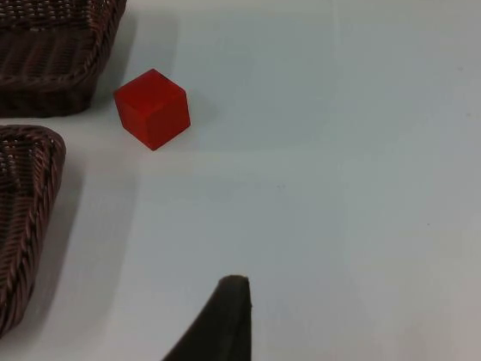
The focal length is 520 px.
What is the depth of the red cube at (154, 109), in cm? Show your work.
Physical size ≈ 6.6 cm
Endpoints: (134, 79), (173, 137)
Size in pixels = √((173 − 134)² + (137 − 79)²) = 70 px
Depth = focal length × physical size / size in pixels = 520 × 6.6 / 70 = 49.0 cm
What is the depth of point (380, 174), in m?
0.498
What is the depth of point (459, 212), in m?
0.469
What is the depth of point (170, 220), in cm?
46.3
